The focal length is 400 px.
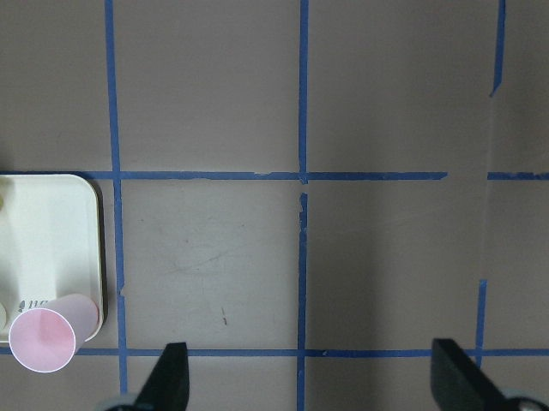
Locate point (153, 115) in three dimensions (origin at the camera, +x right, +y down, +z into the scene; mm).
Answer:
(-156, -117, 504)

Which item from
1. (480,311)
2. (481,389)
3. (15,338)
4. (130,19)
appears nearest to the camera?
(481,389)

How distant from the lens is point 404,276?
1.733 feet

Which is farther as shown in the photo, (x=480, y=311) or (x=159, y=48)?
(x=480, y=311)

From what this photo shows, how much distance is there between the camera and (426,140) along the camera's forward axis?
1.666 feet

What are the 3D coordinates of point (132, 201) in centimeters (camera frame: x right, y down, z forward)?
(-18.8, -0.7, 51.7)

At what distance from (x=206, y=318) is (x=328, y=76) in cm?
35.5

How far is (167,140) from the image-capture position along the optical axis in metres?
0.508

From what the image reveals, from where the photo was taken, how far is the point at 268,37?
493 millimetres

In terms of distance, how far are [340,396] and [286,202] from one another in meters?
0.279

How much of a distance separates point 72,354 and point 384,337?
1.272 ft

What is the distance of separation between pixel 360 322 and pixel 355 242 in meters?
0.110

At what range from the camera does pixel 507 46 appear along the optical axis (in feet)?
1.622

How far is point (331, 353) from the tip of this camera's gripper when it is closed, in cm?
41.1

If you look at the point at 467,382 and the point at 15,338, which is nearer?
the point at 467,382

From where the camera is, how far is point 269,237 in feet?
1.714

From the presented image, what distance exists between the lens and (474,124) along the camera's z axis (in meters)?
0.506

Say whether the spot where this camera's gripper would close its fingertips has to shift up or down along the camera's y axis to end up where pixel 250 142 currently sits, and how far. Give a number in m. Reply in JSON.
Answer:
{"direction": "up", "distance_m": 0.140}

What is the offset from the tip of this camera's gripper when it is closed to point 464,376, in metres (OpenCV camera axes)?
(0.044, -0.006, -0.041)

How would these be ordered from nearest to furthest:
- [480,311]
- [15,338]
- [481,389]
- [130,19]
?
[481,389], [15,338], [130,19], [480,311]

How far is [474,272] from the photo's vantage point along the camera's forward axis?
52.8 cm

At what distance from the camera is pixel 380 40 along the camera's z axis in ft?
1.619

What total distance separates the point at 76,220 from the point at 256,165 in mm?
244

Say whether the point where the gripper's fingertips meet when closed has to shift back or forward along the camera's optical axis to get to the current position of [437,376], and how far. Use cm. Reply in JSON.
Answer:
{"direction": "back", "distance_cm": 1.9}

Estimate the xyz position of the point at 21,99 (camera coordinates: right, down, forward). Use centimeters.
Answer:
(-32.2, -13.6, 50.1)

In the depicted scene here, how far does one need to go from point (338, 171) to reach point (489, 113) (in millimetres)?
204

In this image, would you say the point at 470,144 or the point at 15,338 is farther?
the point at 470,144
